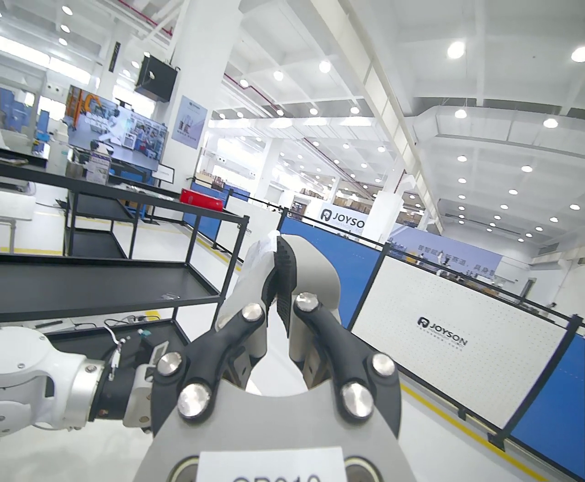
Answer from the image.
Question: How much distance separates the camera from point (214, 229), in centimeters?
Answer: The depth is 392.5 cm.

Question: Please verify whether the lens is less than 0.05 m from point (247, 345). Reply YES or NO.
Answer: NO.

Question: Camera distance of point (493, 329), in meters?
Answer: I'd estimate 1.690 m.

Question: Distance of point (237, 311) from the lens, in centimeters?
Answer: Looks like 8.8 cm.

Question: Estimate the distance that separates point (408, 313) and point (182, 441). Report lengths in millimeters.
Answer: That's roughly 2476 mm.

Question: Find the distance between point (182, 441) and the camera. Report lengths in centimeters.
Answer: Point (182, 441) sits about 5.0 cm away.

